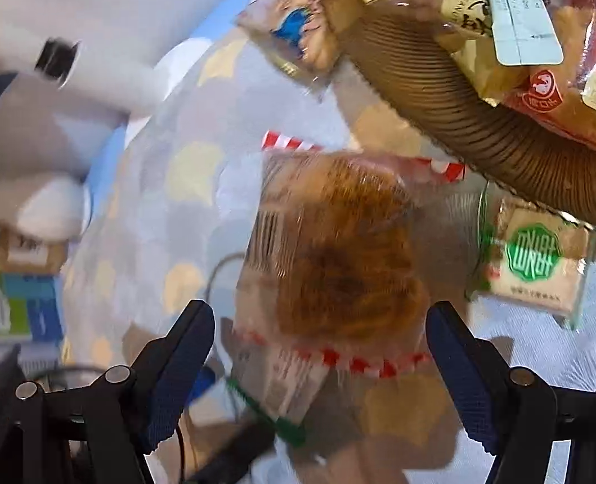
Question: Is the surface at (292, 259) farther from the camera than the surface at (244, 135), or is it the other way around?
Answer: The surface at (244, 135).

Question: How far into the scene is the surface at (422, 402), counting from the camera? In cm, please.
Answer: About 15.6 cm.

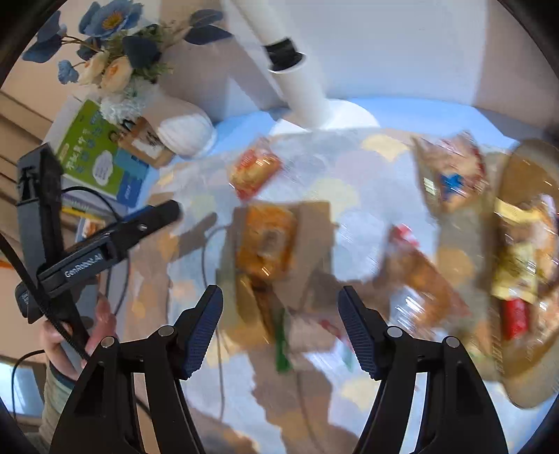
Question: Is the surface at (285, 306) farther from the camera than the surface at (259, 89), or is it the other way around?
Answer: The surface at (259, 89).

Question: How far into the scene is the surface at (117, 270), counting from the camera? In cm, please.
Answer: About 38.8 cm.

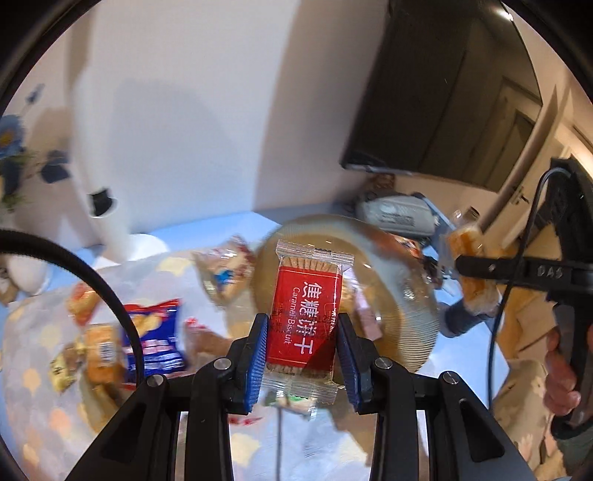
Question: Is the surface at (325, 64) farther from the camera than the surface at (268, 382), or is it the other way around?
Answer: The surface at (325, 64).

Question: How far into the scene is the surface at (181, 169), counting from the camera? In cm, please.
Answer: About 31.0 cm.

